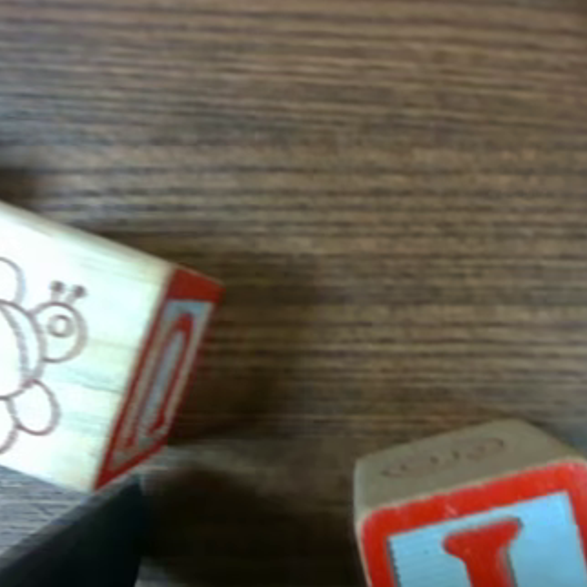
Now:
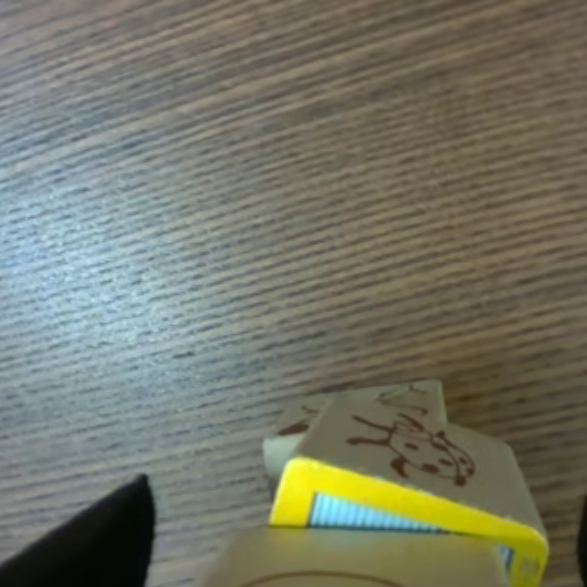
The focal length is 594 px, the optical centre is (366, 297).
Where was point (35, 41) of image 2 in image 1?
out of view
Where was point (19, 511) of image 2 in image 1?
out of view
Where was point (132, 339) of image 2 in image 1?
out of view
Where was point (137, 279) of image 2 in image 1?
out of view
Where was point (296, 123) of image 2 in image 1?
out of view
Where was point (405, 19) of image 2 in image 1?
out of view
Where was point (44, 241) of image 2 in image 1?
out of view
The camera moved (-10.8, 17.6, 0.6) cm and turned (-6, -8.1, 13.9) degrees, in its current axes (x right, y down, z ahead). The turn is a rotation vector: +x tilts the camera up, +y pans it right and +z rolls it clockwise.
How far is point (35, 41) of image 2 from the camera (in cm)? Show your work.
Same point in image 1: out of view, so can't triangulate
Depth by eye ≈ 13.0 cm
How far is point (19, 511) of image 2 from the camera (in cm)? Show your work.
Same point in image 1: out of view, so can't triangulate
Depth by eye ≈ 13.8 cm
